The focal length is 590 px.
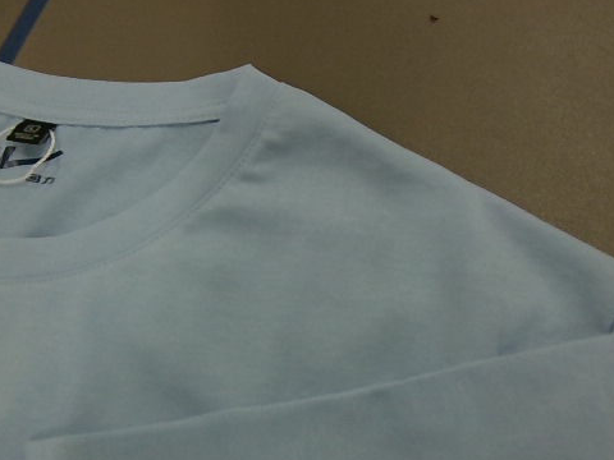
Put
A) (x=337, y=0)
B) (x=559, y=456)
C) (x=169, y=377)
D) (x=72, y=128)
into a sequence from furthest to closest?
(x=337, y=0) → (x=72, y=128) → (x=169, y=377) → (x=559, y=456)

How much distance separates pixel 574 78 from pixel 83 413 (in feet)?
0.730

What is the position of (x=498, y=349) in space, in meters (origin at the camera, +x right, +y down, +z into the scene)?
(0.062, 0.039, 0.194)

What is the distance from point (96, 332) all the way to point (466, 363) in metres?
0.128

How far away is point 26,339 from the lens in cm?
20.9

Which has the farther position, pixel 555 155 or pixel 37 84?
pixel 37 84

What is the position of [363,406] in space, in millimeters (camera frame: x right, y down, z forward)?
(18, 57, 189)

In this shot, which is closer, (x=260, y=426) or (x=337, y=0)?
(x=260, y=426)

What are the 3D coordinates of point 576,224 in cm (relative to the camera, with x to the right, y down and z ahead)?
(9.4, -0.2, 21.2)

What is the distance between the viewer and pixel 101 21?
0.275 metres

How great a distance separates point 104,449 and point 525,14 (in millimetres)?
236

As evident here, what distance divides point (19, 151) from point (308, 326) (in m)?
0.145

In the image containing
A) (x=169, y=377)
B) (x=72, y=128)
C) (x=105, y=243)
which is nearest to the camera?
(x=169, y=377)

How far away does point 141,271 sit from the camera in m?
0.217

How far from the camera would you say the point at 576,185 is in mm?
219

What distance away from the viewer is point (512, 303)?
7.85 inches

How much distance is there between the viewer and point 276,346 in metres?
0.200

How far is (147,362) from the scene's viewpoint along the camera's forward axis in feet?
0.661

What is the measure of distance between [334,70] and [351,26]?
0.082ft

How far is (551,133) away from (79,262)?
18.5cm

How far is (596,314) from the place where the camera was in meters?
0.194

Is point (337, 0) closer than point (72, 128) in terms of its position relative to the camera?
No

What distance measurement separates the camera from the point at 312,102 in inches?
9.52
